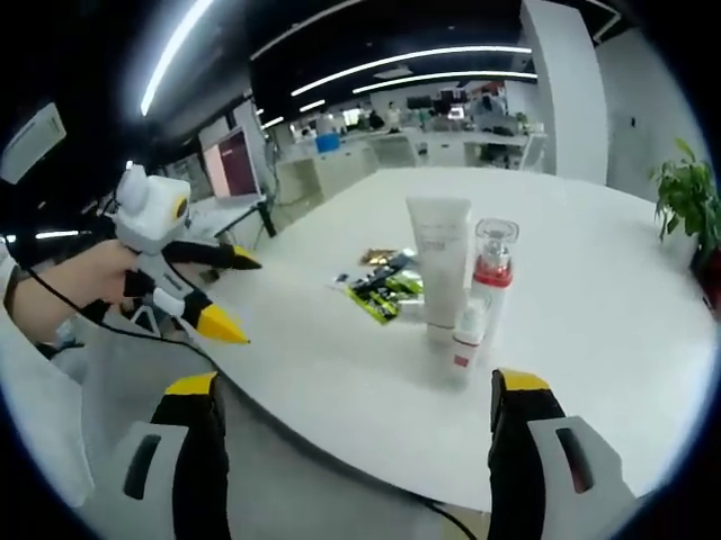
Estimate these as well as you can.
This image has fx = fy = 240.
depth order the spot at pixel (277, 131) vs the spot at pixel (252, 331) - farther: the spot at pixel (277, 131)
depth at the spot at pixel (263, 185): 69 cm
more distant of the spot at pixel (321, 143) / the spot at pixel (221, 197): the spot at pixel (321, 143)
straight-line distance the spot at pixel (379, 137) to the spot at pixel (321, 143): 121 cm
